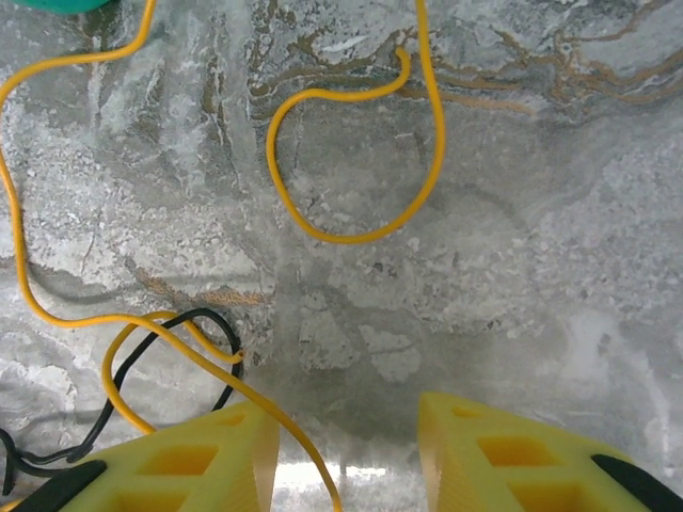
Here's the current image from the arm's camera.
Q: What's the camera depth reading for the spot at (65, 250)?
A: Approx. 10.9 cm.
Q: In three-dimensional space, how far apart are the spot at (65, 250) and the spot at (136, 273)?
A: Approx. 2.0 cm.
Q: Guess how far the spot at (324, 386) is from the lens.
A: Approx. 10.4 cm.
